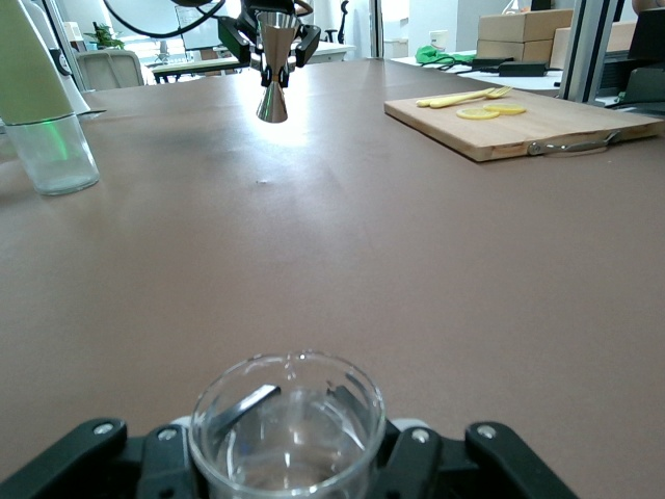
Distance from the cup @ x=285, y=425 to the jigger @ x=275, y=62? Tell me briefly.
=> The real-world distance between the jigger @ x=275, y=62 and the cup @ x=285, y=425 is approximately 441 millimeters.
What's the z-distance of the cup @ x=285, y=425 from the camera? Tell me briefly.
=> The cup @ x=285, y=425 has a depth from the camera of 137 millimeters.
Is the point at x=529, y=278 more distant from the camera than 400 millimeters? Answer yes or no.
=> no
